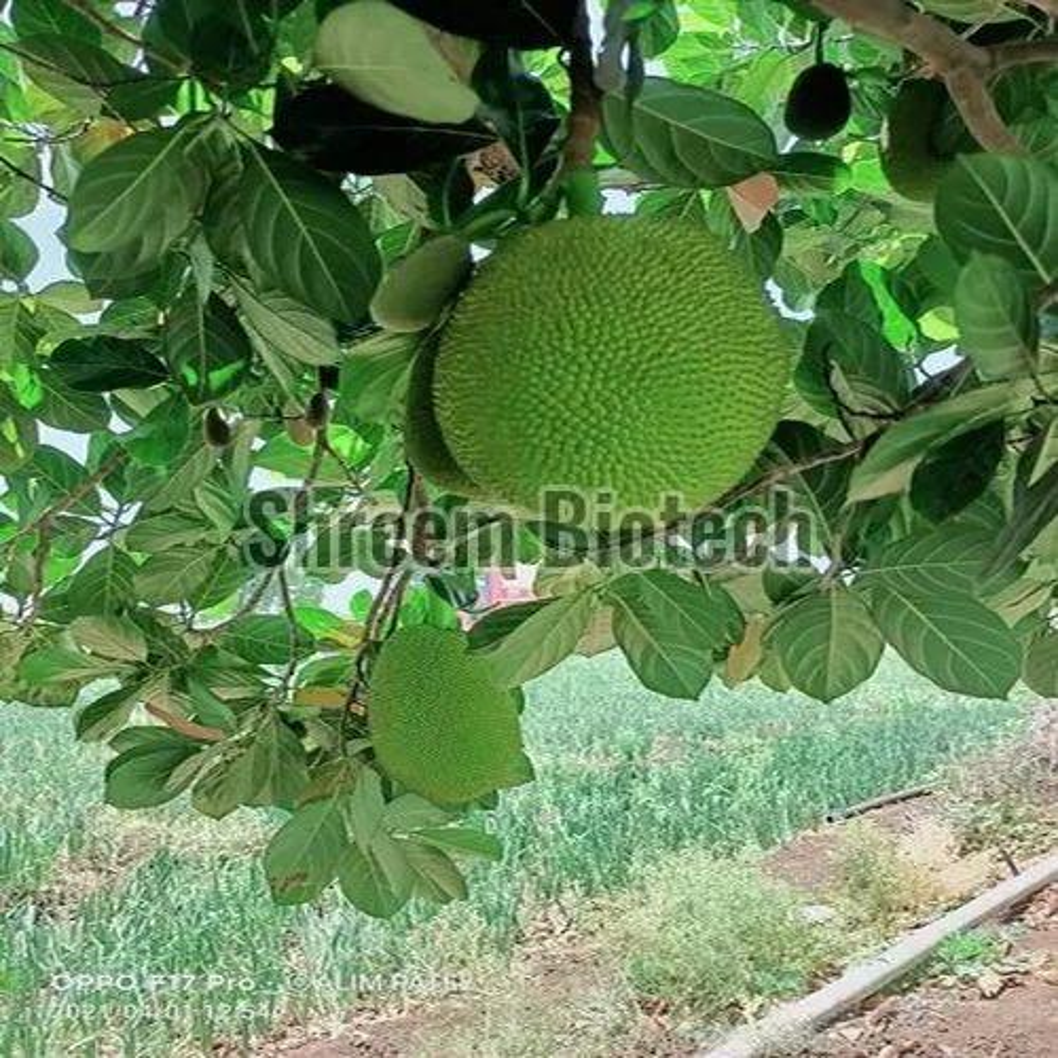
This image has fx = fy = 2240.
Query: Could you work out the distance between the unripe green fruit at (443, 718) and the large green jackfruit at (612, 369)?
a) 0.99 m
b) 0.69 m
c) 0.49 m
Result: b
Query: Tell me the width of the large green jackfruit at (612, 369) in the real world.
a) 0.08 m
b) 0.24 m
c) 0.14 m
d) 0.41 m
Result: b
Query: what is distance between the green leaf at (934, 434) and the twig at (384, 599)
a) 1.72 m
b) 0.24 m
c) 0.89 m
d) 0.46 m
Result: c
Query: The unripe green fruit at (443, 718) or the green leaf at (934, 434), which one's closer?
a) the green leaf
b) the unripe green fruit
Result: a
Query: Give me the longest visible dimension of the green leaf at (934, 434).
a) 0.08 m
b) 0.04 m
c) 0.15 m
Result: c
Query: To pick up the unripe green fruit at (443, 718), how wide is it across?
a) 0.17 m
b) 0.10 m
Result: a
